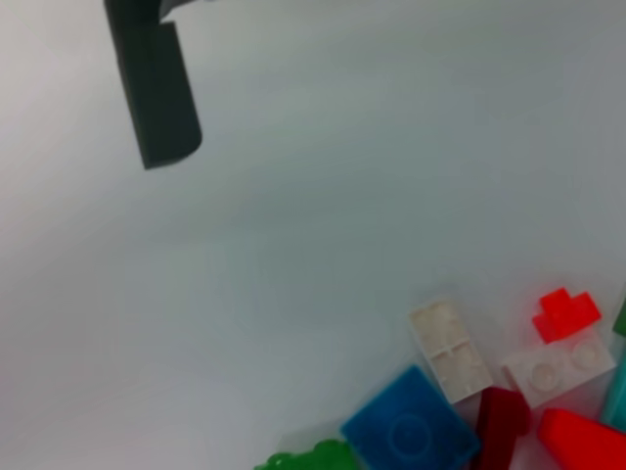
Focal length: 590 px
1. please estimate depth for pixel (319,100)
In centimeters, please. Tell me briefly.
About 23.3 cm from the camera.
2. distance from pixel (309,167) to pixel (319,100) in centimeters? Tell me briefly.
About 2.8 cm apart.
3. Depth reading at pixel (309,167) in centimeters? Tell me briefly.
It's about 22.6 cm away.
4. In this image, is pixel (296,210) over 10 cm away from the camera?
yes
5. What's the as-the-crow-flies distance from pixel (494,155) to pixel (296,210) in centimeters? Tell me briefly.
Around 7.7 cm.
6. So how far away from us is pixel (138,342) in this picture in centimeters? Tell me briefly.
About 21.3 cm from the camera.
